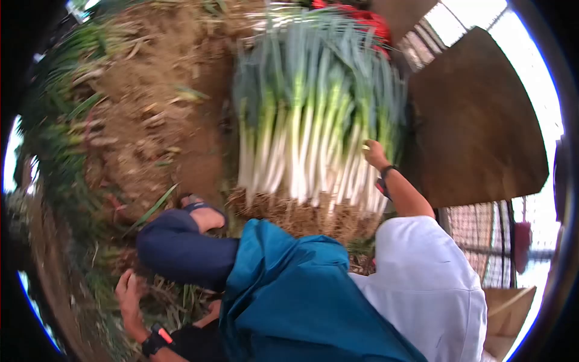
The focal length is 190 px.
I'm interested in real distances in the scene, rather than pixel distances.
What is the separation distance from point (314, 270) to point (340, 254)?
5.95 inches

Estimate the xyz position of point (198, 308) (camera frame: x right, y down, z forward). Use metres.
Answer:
(-0.425, 0.620, 0.656)

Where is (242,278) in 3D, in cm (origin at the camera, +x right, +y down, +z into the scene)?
(-9.4, 21.2, 34.9)

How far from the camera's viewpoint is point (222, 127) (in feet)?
2.779

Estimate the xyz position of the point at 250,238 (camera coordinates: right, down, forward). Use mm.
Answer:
(-84, 135, 410)

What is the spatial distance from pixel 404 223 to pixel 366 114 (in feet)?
1.785

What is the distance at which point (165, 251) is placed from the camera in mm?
347

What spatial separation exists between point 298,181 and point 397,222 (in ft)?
1.330

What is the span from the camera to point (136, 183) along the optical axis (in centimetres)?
62.1

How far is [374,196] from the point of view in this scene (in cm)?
72.7

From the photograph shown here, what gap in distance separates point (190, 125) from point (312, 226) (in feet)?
2.505

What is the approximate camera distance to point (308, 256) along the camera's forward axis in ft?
1.186

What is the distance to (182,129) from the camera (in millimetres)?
805

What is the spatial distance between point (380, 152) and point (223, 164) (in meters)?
0.648

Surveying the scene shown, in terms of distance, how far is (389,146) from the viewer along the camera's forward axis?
73.5cm

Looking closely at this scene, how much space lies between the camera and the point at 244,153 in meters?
0.762

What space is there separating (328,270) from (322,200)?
0.418 metres

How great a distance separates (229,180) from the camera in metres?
0.793
